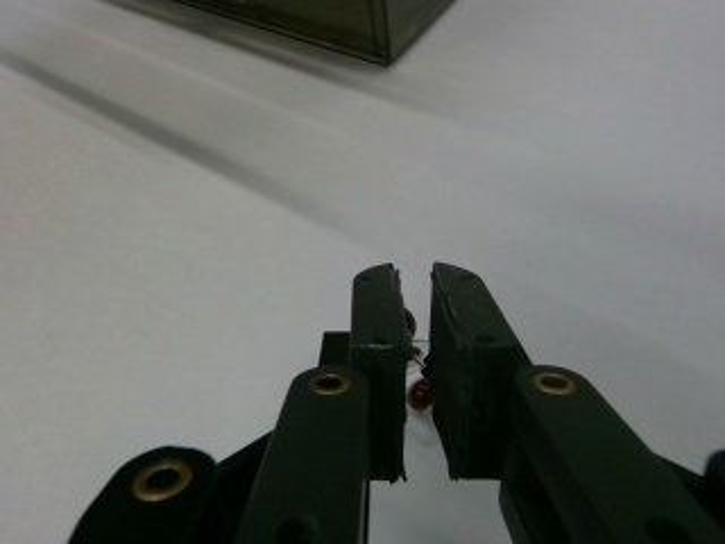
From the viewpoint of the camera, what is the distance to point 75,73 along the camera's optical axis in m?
0.262

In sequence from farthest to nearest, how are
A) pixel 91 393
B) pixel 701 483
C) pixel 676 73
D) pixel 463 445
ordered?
pixel 676 73, pixel 91 393, pixel 463 445, pixel 701 483

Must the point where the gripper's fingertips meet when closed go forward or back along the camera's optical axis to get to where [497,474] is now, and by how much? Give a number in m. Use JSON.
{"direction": "back", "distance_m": 0.034}

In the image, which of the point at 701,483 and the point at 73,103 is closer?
the point at 701,483

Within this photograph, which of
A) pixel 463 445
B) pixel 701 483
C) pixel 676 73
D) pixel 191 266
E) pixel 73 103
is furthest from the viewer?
pixel 73 103

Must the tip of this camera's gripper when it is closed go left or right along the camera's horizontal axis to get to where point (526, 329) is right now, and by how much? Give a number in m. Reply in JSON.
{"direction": "right", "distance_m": 0.039}

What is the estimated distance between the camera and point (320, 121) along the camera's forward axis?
21.5 cm

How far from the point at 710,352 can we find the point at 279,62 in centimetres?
21.5

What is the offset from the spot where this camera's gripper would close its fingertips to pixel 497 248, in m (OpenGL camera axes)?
(0.035, 0.015, -0.054)

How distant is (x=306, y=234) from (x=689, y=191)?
0.136m

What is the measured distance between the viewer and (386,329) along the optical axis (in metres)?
0.079

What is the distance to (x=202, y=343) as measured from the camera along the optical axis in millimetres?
163

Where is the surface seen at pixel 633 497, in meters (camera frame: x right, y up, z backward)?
(0.027, -0.023, -0.049)

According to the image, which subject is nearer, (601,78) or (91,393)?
(91,393)

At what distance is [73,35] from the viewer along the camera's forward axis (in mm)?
285

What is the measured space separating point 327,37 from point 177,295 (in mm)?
145

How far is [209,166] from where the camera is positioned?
20.8 centimetres

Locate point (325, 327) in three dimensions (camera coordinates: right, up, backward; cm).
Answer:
(-1.2, -1.8, -15.9)

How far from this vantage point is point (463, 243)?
170mm

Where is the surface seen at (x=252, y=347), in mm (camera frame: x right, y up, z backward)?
(-35, -24, -159)

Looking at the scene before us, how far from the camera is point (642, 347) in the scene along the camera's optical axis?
0.463ft

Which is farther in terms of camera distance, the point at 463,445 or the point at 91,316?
the point at 91,316

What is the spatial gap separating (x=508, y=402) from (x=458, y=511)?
6.9 cm

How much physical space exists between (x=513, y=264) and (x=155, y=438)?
4.89 inches

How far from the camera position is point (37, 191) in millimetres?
215

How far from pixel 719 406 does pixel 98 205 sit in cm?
22.8

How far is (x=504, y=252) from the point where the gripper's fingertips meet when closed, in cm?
6.6
